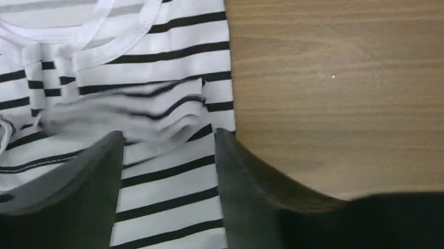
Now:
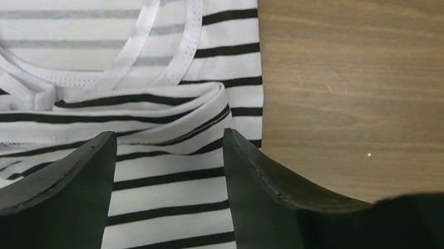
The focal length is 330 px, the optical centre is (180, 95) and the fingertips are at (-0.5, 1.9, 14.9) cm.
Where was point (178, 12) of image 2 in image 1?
out of view
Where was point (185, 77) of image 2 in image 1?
[156, 21]
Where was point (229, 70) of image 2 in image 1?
[192, 6]
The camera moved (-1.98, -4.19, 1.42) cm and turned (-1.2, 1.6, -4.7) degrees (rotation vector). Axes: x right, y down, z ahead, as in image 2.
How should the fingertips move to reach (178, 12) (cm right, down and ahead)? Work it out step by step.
Match in image 1: out of view, so can't triangulate
Depth ≈ 18.8 cm
Right of the camera = (x - centre x) × depth / focal length = (178 - 180) × 18.8 / 330 = -0.1 cm
Down from the camera = (y - centre y) × depth / focal length = (12 - 95) × 18.8 / 330 = -4.7 cm
Offset = (right, down, depth) - fingertips = (-0.1, -4.7, 18.8) - (-0.5, 1.9, 14.9) = (0.4, -6.6, 3.9) cm
Would closing now pinch that exact spot? no
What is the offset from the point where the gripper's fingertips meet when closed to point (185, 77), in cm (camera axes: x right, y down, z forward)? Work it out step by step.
Match in image 1: (156, 21)
Lens distortion: small
Without the rotation = (156, 21) rotated by (1.2, -1.6, 4.7) degrees = (153, 11)
Shift in y = 11 - 77 = -66 px
Pixels from centre = 11 - 95 = -84 px
Depth = (focal length × move down - pixels from centre × move ahead) / shift = (330 × (-4.19) - (-84) × 1.42) / (-66) = (-1382.7 - (-119.28)) / (-66) = -1263.42 / (-66) = 19.1 cm
Right of the camera = (x - centre x) × depth / focal length = (185 - 180) × 19.1 / 330 = 0.3 cm
Down from the camera = (y - centre y) × depth / focal length = (77 - 95) × 19.1 / 330 = -1.0 cm
Offset = (right, down, depth) - fingertips = (0.3, -1.0, 19.1) - (-0.5, 1.9, 14.9) = (0.8, -2.9, 4.2) cm
Would closing now pinch that exact spot? no
